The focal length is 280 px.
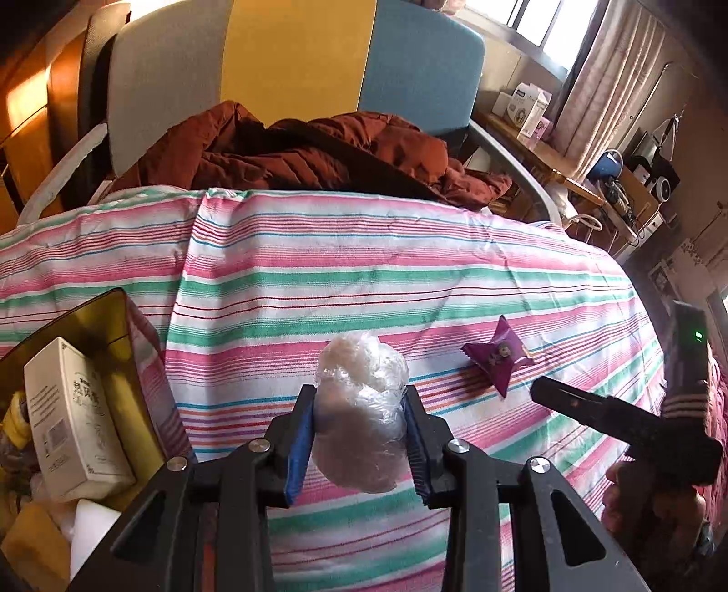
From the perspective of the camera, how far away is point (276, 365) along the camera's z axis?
0.602ft

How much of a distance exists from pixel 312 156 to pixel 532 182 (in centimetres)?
57.0

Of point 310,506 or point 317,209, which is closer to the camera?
point 310,506

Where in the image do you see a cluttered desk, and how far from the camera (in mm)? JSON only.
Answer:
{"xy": [560, 168], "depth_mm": 695}

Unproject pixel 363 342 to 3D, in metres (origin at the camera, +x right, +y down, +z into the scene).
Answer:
(0.002, 0.010, 0.116)

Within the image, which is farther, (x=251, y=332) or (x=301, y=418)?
(x=251, y=332)

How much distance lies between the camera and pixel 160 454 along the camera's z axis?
3.66 inches

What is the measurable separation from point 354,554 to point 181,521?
0.443ft

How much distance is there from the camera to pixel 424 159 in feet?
1.284

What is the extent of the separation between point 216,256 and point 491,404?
0.901 feet

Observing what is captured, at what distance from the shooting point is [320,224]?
0.266m

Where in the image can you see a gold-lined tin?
(98, 314)

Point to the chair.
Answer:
(291, 54)

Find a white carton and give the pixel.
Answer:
(73, 419)

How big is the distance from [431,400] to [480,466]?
0.446ft

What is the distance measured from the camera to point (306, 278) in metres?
0.227

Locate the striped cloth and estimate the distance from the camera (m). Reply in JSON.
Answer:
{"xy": [364, 282], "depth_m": 0.240}

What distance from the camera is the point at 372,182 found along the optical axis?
0.368 m

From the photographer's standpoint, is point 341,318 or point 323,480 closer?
point 323,480

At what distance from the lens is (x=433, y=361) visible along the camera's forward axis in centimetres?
21.7

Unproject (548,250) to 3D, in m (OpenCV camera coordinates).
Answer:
(0.306, -0.109, 0.365)

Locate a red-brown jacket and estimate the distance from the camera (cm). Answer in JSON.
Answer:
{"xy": [295, 150], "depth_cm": 33.7}

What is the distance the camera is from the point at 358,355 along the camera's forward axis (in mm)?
111
